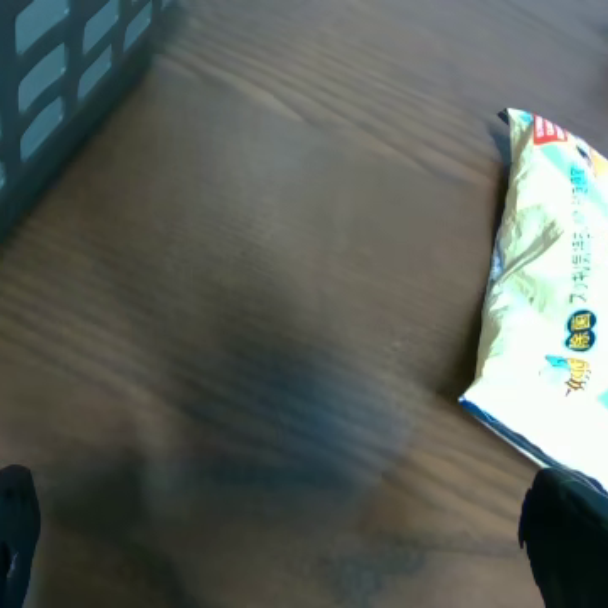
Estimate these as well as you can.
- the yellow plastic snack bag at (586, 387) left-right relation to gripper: right
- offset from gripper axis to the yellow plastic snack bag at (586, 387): right by 4.5 inches, down by 1.7 inches
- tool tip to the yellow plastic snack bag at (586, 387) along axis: 3.8 inches
